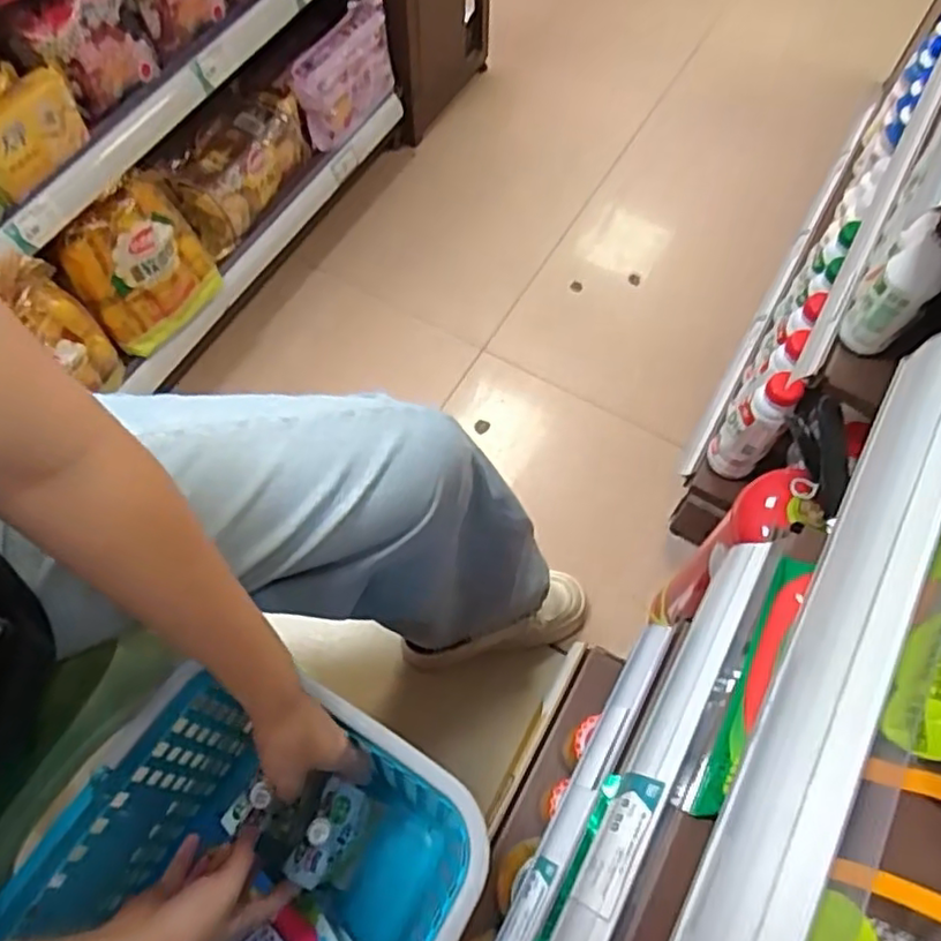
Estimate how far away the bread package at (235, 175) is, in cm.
116.4
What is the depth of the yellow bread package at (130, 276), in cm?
99.4
